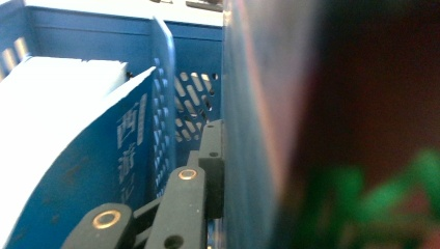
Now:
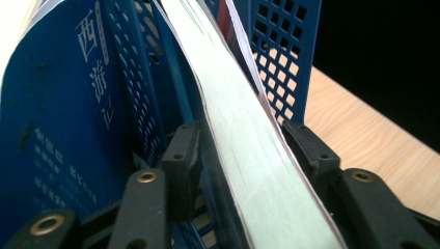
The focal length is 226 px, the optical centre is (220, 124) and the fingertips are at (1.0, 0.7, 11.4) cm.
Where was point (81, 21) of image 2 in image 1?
[124, 114]
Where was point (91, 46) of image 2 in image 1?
[128, 132]
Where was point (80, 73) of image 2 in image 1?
[109, 160]
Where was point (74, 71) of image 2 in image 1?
[103, 160]
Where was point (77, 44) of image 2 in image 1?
[114, 134]
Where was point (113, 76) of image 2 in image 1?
[143, 153]
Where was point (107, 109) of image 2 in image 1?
[127, 187]
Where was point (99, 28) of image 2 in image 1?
[140, 115]
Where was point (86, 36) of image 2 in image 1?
[126, 125]
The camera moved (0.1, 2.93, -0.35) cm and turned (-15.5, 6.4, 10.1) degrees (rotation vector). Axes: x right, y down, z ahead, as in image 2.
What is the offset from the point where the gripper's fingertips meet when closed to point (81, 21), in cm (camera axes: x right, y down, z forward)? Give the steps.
In image 1: (124, 114)
Lens distortion: small
Corrected for the turn = (124, 114) rotated by (15.5, -6.4, -10.1) degrees = (82, 70)
Shift in y = 70 - 21 = 49 px
Pixels from centre = 70 - 124 = -54 px
Depth = (focal length * move down - pixels from centre * move ahead) / shift = (226 * 2.93 - (-54) * (-0.35)) / 49 = (662.18 - 18.9) / 49 = 643.28 / 49 = 13.1 cm
Right of the camera = (x - centre x) * depth / focal length = (81 - 220) * 13.1 / 226 = -8.1 cm
Down from the camera = (y - centre y) * depth / focal length = (21 - 124) * 13.1 / 226 = -6.0 cm
Offset = (right, down, depth) - fingertips = (-8.1, -6.0, 13.1) - (1.0, 0.7, 11.4) = (-9.1, -6.7, 1.7) cm
Between the fingers? no
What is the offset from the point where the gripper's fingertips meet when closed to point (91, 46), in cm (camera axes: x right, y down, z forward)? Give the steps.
In image 1: (128, 132)
Lens distortion: small
Corrected for the turn = (128, 132) rotated by (15.5, -6.4, -10.1) degrees = (93, 89)
Shift in y = 89 - 46 = 43 px
Pixels from centre = 89 - 124 = -35 px
Depth = (focal length * move down - pixels from centre * move ahead) / shift = (226 * 2.93 - (-35) * (-0.35)) / 43 = (662.18 - 12.25) / 43 = 649.93 / 43 = 15.1 cm
Right of the camera = (x - centre x) * depth / focal length = (91 - 220) * 15.1 / 226 = -8.6 cm
Down from the camera = (y - centre y) * depth / focal length = (46 - 124) * 15.1 / 226 = -5.2 cm
Offset = (right, down, depth) - fingertips = (-8.6, -5.2, 15.1) - (1.0, 0.7, 11.4) = (-9.6, -5.9, 3.7) cm
Between the fingers? no
